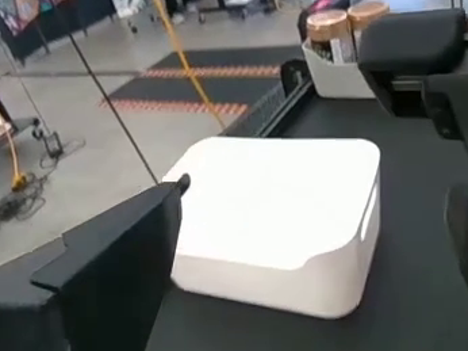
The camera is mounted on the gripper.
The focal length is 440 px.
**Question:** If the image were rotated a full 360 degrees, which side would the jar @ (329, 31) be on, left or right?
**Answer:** right

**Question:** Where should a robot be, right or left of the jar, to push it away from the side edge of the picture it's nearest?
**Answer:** right

